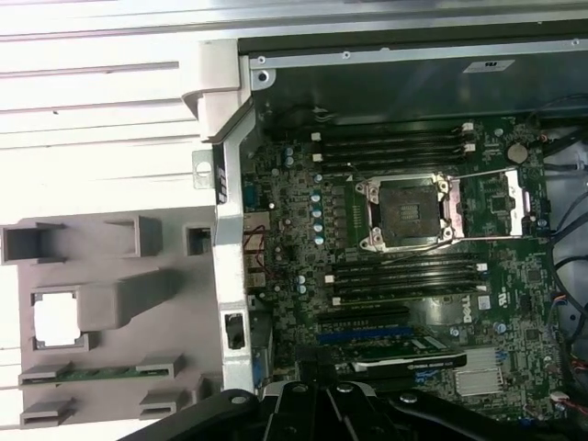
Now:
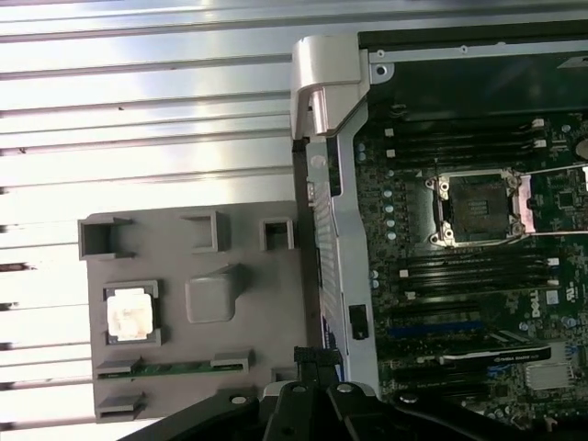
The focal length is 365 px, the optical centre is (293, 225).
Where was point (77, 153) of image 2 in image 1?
[10, 158]
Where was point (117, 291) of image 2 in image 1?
[45, 296]
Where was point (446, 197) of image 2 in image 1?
[375, 202]
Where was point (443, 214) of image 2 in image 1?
[372, 219]
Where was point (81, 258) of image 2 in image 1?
[5, 263]
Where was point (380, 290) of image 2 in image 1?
[309, 296]
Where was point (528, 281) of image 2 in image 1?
[458, 286]
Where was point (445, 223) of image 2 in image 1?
[374, 228]
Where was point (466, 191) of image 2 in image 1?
[396, 195]
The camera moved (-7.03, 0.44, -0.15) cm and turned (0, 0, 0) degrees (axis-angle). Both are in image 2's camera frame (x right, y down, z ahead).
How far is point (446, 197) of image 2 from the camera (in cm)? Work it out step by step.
In image 1: (375, 202)
Lens distortion: small
With the camera's turn undone = (375, 202) rotated by (0, 0, 0) degrees = (375, 202)
Parallax in x = 375 − 446 = -71 px
Pixels from centre = 375 − 293 = 82 px
Depth = (focal length × move right − pixels from centre × move ahead) ÷ parallax = (365 × (-7.03) − 82 × (-0.15)) ÷ (-71) = (-2565.95 − (-12.3)) ÷ (-71) = -2553.65 ÷ (-71) = 36.0 cm
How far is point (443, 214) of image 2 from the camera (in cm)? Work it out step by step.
In image 1: (372, 219)
Lens distortion: small
With the camera's turn undone = (372, 219) rotated by (0, 0, 0) degrees = (372, 219)
Parallax in x = 372 − 443 = -71 px
Pixels from centre = 372 − 293 = 79 px
Depth = (focal length × move right − pixels from centre × move ahead) ÷ parallax = (365 × (-7.03) − 79 × (-0.15)) ÷ (-71) = (-2565.95 − (-11.85)) ÷ (-71) = -2554.1 ÷ (-71) = 36.0 cm
